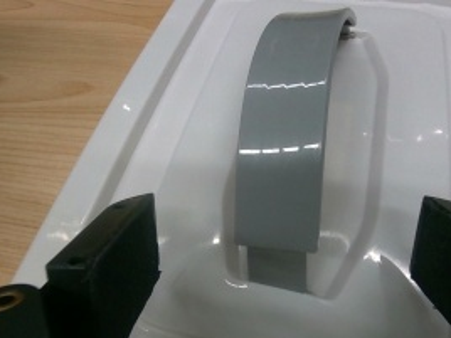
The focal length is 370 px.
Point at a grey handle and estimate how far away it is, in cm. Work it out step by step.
Pixel: (288, 160)
Opposite edges: (240, 137), (323, 150)
Size in the image = √((323 - 240)² + (150 - 137)²) = 84 px
Real size ≈ 2.4 cm
Depth = focal length · real size / size in the image = 370 · 2.4 / 84 = 10.6 cm
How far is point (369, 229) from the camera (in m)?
0.13
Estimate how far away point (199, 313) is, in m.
0.12
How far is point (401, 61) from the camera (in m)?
0.17
